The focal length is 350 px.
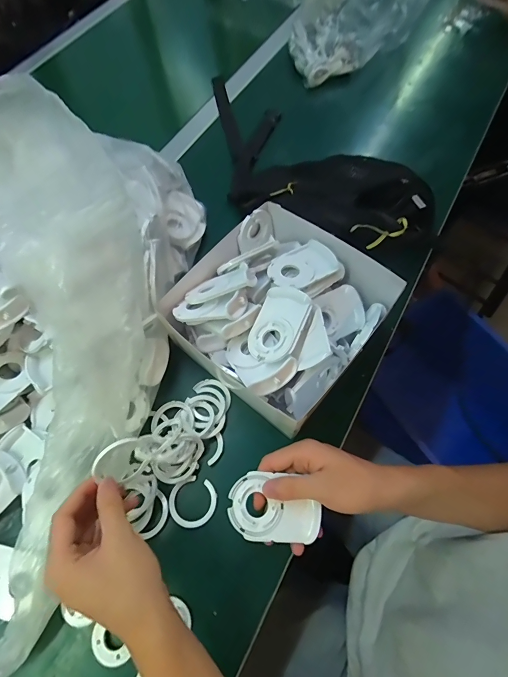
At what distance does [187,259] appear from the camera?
502 millimetres

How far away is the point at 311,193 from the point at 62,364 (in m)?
0.416

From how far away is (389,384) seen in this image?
90.6cm

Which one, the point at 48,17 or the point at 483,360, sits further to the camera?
the point at 48,17

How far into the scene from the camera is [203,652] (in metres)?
0.279

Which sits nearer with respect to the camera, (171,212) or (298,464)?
(298,464)

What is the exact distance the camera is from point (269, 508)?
32.1 centimetres

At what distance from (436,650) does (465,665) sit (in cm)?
3.8

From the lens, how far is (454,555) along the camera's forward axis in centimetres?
35.4

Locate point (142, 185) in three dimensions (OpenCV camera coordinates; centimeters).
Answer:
(-14.5, -19.9, 45.4)

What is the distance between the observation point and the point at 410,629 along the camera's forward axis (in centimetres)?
35.3

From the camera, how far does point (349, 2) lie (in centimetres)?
69.8

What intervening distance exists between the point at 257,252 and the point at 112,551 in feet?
1.062

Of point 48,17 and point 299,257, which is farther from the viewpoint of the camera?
point 48,17

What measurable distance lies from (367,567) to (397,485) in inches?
10.25

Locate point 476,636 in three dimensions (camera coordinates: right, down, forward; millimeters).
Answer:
(176, 237, 278)

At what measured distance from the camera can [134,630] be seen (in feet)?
0.834

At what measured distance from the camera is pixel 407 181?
0.502 m

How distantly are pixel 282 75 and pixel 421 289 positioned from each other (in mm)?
853

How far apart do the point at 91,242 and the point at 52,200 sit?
52 millimetres

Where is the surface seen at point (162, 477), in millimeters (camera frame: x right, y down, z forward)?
(-100, 152, 383)

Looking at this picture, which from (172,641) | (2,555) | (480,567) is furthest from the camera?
(2,555)

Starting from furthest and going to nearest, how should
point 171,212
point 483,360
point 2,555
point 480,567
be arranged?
point 483,360 > point 171,212 > point 2,555 > point 480,567
